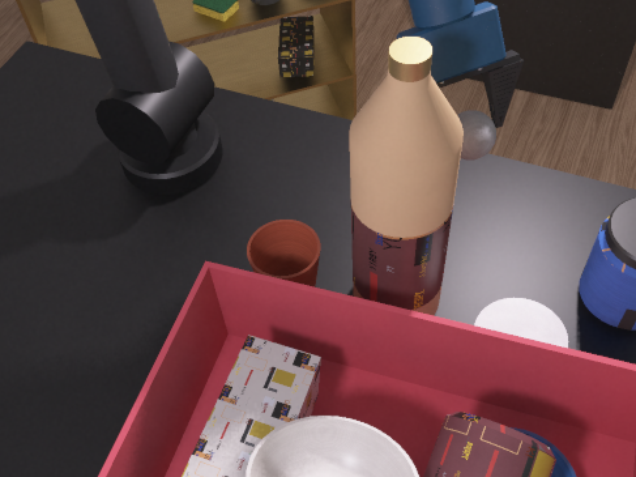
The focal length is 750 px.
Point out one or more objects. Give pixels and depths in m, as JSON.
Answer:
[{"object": "bottle", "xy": [404, 183], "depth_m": 0.571}, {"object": "cup", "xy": [285, 251], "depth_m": 0.765}]

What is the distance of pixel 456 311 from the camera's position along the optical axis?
0.76 meters

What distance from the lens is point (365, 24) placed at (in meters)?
2.53

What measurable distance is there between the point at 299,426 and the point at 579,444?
261mm

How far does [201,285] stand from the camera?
25.64 inches

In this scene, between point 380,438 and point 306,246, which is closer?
point 380,438

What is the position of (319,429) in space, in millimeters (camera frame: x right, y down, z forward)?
(1, 150, 584)

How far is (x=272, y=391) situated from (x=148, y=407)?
0.335ft

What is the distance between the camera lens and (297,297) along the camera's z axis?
651 mm

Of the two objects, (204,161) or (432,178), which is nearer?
(432,178)

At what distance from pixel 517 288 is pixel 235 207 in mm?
323

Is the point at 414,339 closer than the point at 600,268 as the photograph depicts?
Yes

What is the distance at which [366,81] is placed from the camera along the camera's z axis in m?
2.35

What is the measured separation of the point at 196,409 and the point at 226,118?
1.319ft

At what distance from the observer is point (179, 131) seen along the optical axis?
0.81 metres

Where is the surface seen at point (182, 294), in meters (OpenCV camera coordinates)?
(-0.145, 0.060, 0.787)

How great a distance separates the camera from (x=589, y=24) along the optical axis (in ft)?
6.69

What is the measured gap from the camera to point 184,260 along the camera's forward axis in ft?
2.67
